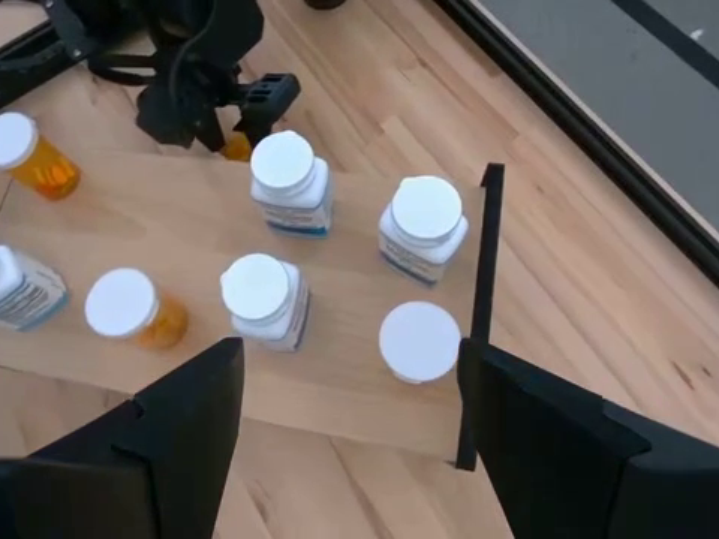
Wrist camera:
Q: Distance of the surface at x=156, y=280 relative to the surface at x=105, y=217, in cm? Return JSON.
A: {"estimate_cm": 8}
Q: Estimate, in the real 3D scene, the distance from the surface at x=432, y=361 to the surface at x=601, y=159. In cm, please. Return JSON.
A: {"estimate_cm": 38}
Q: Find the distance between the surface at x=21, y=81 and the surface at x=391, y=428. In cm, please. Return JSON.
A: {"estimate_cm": 65}
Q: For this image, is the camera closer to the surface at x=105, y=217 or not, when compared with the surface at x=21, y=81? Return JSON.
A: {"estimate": true}
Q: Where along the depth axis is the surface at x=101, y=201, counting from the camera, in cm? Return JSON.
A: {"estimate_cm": 39}
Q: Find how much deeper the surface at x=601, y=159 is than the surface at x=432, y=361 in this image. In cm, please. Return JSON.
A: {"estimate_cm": 26}
